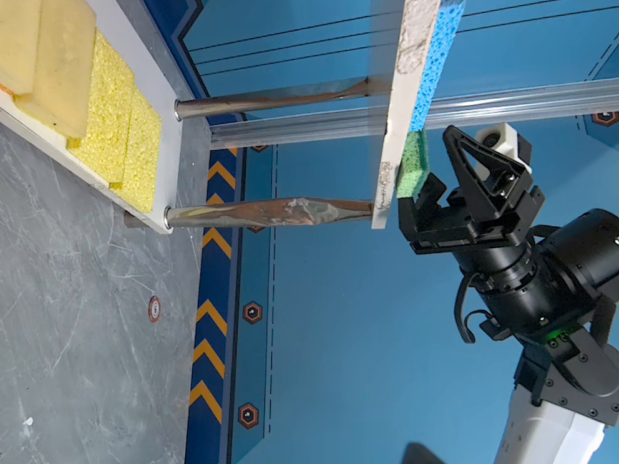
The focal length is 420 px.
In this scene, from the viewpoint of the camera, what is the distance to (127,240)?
1.858 ft

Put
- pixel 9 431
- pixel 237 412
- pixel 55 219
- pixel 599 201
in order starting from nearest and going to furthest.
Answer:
pixel 9 431 < pixel 55 219 < pixel 237 412 < pixel 599 201

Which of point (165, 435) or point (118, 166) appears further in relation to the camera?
point (165, 435)

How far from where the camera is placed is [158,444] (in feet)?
2.179

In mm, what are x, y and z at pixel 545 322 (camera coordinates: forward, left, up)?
(466, -209, -79)

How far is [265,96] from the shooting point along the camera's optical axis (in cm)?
58.7

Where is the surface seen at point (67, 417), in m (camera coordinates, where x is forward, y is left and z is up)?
(0.422, 0.272, -0.198)

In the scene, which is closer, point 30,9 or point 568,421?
point 30,9

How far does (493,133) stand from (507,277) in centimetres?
14.4

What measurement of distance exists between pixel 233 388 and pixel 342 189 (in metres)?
0.472

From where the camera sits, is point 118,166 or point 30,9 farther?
point 118,166

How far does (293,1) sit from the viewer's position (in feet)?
2.367

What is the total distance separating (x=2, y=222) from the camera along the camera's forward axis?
0.331 meters

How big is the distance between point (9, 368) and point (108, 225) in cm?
22.3

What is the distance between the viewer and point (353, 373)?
873 millimetres

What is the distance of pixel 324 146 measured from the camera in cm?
102.6

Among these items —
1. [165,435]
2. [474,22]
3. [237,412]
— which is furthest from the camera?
[237,412]

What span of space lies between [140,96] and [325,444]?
0.687 m

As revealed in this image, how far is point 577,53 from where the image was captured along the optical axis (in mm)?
895

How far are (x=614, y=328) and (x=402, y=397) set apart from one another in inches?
14.01

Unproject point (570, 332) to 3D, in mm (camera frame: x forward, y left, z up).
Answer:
(443, -217, -82)

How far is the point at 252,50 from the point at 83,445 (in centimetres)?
69.2

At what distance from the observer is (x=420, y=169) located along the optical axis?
0.424m
